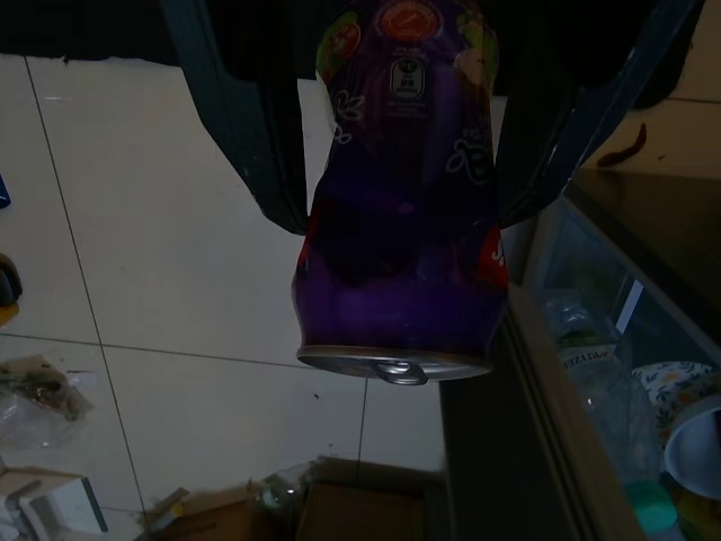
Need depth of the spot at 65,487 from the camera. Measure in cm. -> 95.9 cm.
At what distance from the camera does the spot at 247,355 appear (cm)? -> 79.9 cm.
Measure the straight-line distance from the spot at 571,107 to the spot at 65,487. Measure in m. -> 1.207 m.
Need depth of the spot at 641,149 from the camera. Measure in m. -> 0.601 m.
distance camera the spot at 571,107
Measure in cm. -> 6.7 cm.
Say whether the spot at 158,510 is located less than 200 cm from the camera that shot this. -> Yes.
